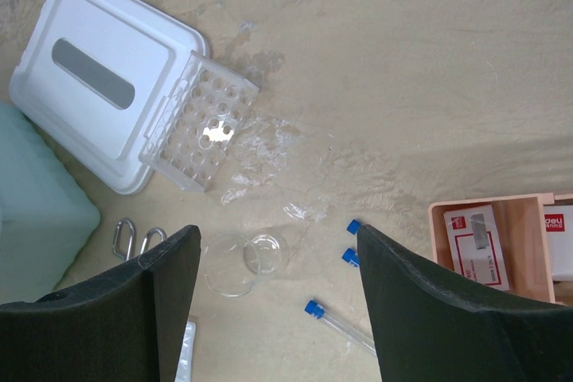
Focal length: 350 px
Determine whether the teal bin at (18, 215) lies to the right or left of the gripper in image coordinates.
left

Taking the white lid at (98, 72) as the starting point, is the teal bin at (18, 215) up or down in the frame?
down

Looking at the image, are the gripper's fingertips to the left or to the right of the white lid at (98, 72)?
right

